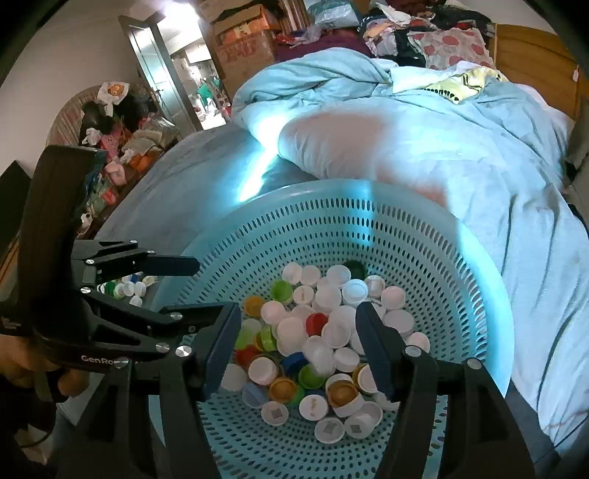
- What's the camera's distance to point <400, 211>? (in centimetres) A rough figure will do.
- It's 24 centimetres away.
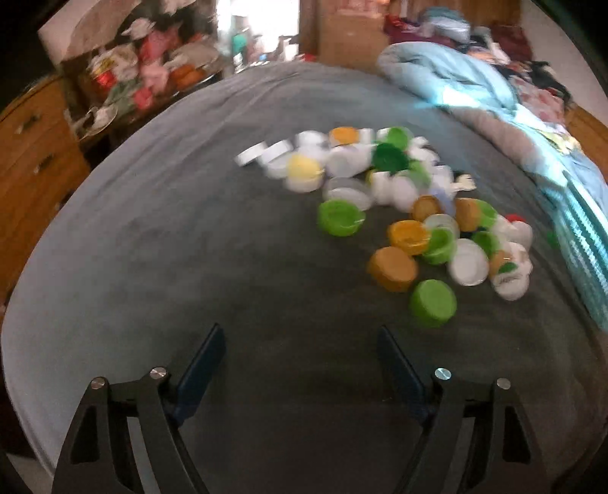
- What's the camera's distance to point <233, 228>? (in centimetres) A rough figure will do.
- It's 16 centimetres away.
